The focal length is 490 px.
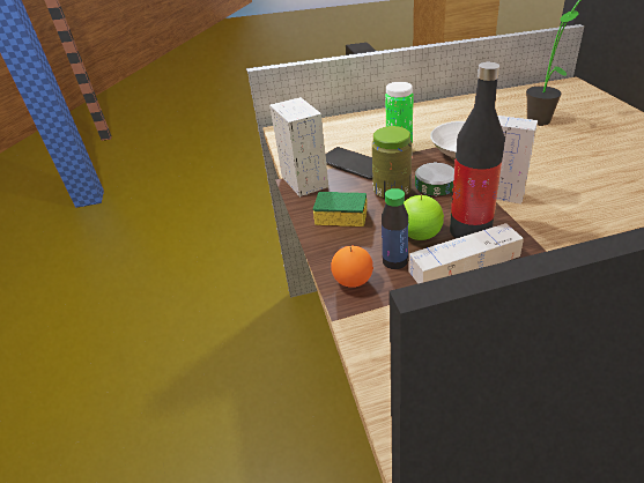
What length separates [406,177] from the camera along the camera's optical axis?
0.95 meters

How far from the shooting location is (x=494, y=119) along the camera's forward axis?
2.390 ft

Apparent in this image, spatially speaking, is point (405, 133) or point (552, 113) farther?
point (552, 113)

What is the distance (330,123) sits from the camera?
1.29 metres

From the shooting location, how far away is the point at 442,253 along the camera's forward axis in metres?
0.78

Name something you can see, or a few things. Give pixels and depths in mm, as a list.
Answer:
- jar (399, 105): 1045 mm
- can (435, 179): 963 mm
- box (300, 146): 959 mm

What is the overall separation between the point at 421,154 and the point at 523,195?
10.79 inches

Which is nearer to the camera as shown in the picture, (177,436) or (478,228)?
(478,228)

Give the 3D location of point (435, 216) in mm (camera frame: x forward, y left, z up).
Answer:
(826, -195, 43)

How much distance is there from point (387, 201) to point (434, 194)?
0.842 feet

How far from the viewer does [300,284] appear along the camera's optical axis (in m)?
1.69

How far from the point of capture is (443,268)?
0.76m

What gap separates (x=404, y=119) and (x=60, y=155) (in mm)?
1655

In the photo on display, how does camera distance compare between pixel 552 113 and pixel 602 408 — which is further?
pixel 552 113

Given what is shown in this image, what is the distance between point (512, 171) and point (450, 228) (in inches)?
6.57

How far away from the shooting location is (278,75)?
1.26 metres

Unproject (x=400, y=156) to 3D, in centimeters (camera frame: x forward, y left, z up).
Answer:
(92.0, -15.1, 16.1)

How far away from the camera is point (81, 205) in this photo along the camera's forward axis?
2.30 metres
